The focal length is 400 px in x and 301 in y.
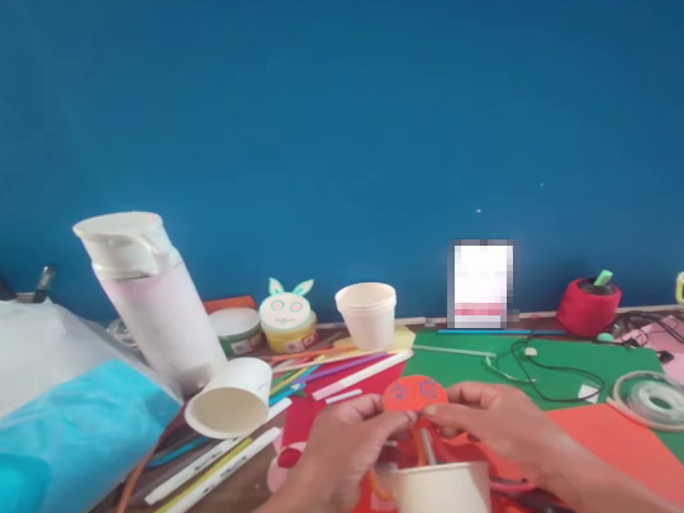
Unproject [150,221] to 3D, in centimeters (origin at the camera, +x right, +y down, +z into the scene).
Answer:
(-15.4, -3.7, 36.6)

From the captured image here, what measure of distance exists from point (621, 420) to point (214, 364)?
41.9 centimetres

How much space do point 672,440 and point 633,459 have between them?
0.051 metres

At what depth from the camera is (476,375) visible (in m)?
0.422

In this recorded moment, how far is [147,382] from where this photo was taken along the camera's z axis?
0.383 meters

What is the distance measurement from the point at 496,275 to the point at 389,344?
175 mm

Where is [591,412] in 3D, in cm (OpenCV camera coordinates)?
(24.9, 20.8, 35.3)

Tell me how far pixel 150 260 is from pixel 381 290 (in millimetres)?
238

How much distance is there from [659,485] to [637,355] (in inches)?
7.47

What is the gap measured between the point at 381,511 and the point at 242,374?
0.686ft

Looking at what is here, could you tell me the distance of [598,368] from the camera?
40.2 cm

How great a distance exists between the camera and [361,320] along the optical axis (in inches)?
18.42

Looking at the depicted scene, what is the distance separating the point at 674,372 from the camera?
0.385 m

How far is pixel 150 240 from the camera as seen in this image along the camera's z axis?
34.0 centimetres

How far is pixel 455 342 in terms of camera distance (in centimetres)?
48.1

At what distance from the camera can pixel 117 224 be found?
357 mm

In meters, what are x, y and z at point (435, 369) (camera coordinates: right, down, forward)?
(0.110, 0.174, 0.445)

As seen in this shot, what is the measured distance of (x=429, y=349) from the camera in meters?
0.479
